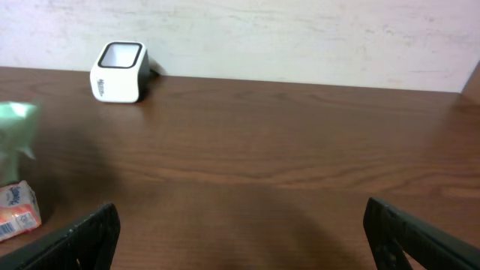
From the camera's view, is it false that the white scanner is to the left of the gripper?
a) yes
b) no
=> b)
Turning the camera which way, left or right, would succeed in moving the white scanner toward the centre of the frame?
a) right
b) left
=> b)
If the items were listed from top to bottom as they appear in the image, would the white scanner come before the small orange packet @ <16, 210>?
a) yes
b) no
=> a)
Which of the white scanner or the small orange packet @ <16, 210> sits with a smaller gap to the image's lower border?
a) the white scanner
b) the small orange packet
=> b)
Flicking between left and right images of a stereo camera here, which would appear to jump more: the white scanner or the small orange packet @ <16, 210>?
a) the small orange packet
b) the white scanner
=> a)
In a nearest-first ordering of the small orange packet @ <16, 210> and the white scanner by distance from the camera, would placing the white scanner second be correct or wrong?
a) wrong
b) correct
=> b)
